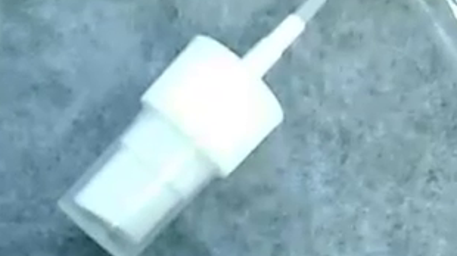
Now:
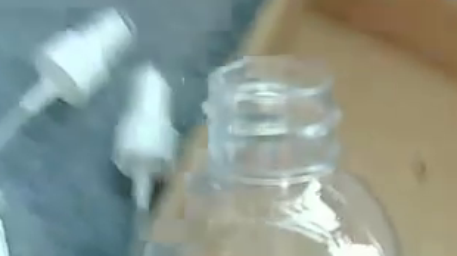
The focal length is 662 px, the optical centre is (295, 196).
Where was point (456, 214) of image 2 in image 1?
out of view
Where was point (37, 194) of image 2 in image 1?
out of view
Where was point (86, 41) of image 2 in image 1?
out of view
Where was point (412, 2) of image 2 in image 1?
out of view
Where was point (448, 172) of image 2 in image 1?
out of view
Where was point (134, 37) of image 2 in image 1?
out of view
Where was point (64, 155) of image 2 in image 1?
out of view
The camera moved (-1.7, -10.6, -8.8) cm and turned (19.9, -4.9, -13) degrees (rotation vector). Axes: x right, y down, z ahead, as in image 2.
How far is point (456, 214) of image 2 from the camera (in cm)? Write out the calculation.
Same point in image 1: out of view, so can't triangulate
Depth: about 28.3 cm
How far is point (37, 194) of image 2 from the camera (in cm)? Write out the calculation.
Same point in image 1: out of view, so can't triangulate
Depth: about 25.6 cm
